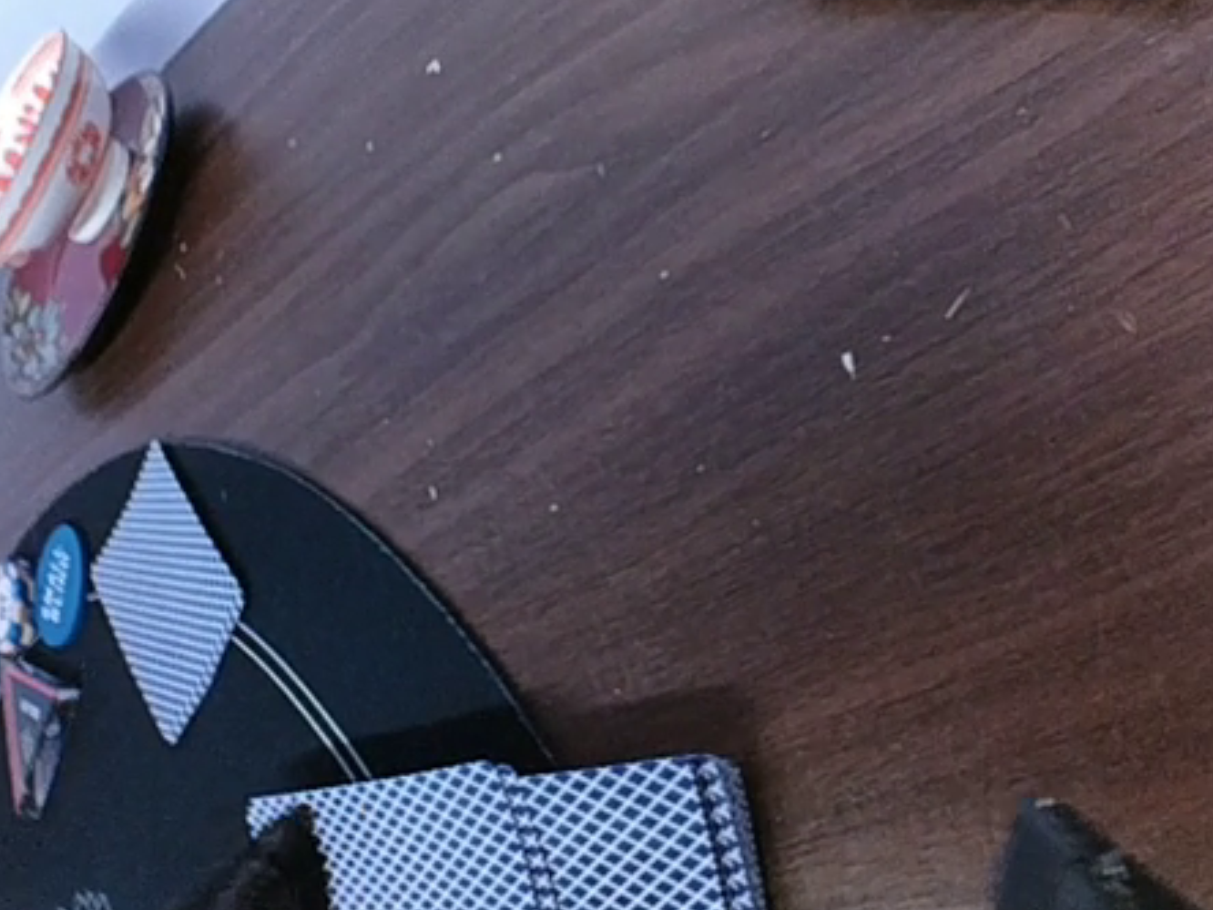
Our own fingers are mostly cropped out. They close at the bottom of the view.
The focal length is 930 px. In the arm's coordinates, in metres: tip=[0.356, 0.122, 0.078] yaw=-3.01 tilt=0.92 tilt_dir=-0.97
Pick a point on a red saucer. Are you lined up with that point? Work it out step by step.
Red saucer: pixel (58, 293)
Going straight down, the gripper lands at: (875, 807)
Error right in the image ≈ -0.365 m
Error up in the image ≈ 0.196 m
Image right, in the arm's axes = (cos(yaw), sin(yaw)) = (cos(-3.01), sin(-3.01)) = (-0.991, -0.131)
Image up, in the arm's axes = (-sin(yaw), cos(yaw)) = (0.131, -0.991)
Move = error right * image right + error up * image up = -0.365 * (-0.991, -0.131) + 0.196 * (0.131, -0.991) = (0.387, -0.146) m
New position = tip + move = (0.356, 0.122) + (0.387, -0.146) = (0.743, -0.024) m
Distance to move = sqrt(0.387^2 + (-0.146)^2) = 0.414 m
Lined up (within 0.02 m)? 0.414 >= 0.02, so no
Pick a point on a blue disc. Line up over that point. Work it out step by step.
Blue disc: pixel (58, 588)
Going straight down, the gripper lands at: (875, 807)
Error right in the image ≈ -0.311 m
Error up in the image ≈ 0.054 m
Image right, in the arm's axes = (cos(yaw), sin(yaw)) = (cos(-3.01), sin(-3.01)) = (-0.991, -0.131)
Image up, in the arm's axes = (-sin(yaw), cos(yaw)) = (0.131, -0.991)
Move = error right * image right + error up * image up = -0.311 * (-0.991, -0.131) + 0.054 * (0.131, -0.991) = (0.315, -0.013) m
New position = tip + move = (0.356, 0.122) + (0.315, -0.013) = (0.671, 0.109) m
Distance to move = sqrt(0.315^2 + (-0.013)^2) = 0.315 m
Lined up already (within 0.02 m)? 0.315 >= 0.02, so no
